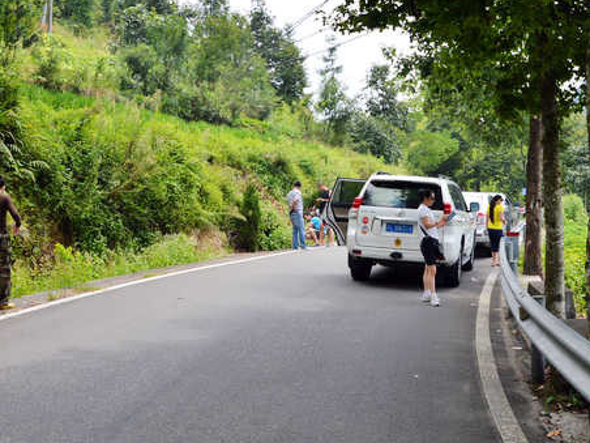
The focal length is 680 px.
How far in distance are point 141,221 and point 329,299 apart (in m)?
7.66

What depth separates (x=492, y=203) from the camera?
669 inches

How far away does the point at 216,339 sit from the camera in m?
7.89

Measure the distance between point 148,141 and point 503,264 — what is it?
11.6 m

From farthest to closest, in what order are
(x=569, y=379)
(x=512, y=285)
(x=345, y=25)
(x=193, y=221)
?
1. (x=193, y=221)
2. (x=345, y=25)
3. (x=512, y=285)
4. (x=569, y=379)

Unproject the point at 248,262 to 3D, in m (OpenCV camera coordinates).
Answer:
(-1.08, 0.95, 16.59)

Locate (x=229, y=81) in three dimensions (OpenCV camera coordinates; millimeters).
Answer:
(-3877, -8329, 40925)

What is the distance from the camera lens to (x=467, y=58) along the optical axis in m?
9.77

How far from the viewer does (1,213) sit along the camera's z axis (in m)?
9.80

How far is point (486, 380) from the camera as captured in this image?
638 cm

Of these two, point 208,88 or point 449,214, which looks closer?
point 449,214

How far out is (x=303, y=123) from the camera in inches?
2017

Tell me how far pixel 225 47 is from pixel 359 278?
95.8 feet

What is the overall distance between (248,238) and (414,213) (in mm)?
10196

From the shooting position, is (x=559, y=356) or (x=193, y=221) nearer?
(x=559, y=356)

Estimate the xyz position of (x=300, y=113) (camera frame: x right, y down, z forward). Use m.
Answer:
(0.49, -8.51, 53.44)

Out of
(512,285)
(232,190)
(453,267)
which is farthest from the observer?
(232,190)

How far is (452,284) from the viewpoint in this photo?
1349cm

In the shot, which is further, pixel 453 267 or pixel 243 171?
pixel 243 171

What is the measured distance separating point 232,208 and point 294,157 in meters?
12.2

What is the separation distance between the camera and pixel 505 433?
490 centimetres

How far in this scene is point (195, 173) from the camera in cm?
2034

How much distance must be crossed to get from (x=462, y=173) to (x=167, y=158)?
48.2 metres
